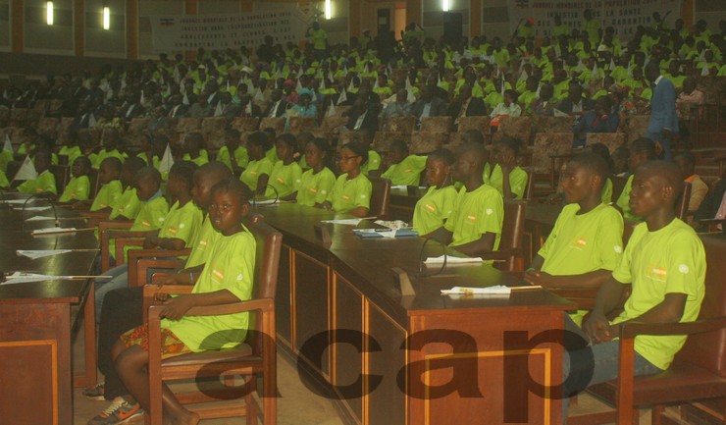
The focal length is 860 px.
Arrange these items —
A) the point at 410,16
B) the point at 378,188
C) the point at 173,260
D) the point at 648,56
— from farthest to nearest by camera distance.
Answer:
the point at 410,16 > the point at 648,56 > the point at 378,188 > the point at 173,260

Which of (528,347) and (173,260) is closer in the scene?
(528,347)

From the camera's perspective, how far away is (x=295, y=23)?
21531 millimetres

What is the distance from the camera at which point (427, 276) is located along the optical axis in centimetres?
334

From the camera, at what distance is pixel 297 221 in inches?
223

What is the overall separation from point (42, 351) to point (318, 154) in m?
4.36

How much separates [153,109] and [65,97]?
11.7 feet

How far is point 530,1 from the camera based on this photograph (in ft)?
63.2

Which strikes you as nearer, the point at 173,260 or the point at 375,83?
the point at 173,260

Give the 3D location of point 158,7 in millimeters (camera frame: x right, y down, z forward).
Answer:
(-6685, -6701, 27969)

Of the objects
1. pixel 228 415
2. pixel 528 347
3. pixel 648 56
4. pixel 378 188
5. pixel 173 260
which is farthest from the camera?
pixel 648 56

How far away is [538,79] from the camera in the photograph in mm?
13617

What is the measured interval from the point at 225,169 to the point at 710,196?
13.3 feet

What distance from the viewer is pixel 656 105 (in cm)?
853

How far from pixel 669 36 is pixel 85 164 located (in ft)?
37.0

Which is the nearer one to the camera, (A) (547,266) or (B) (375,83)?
(A) (547,266)

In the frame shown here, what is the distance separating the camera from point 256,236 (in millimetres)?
3732

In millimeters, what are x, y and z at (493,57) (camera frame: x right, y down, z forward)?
(2592, -3068, 16938)

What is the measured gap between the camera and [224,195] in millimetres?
3750

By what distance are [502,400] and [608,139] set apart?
7.61m

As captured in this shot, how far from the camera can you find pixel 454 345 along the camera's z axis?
2846 millimetres

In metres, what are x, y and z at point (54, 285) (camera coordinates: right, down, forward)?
(-1.29, 0.30, 3.59)

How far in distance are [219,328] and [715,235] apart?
7.06 ft
